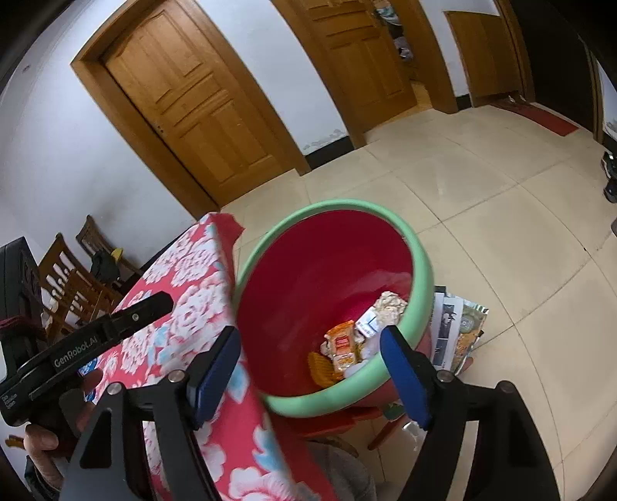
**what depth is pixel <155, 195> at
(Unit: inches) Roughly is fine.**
59in or so.

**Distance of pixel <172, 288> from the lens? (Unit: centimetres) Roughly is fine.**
Roughly 33cm.

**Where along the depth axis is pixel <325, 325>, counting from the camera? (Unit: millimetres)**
Estimated at 428mm.

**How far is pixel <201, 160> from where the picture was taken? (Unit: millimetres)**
I'd say 1650mm.

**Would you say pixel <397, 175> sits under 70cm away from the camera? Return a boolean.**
False

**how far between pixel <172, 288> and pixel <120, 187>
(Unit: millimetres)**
roughly 1796mm

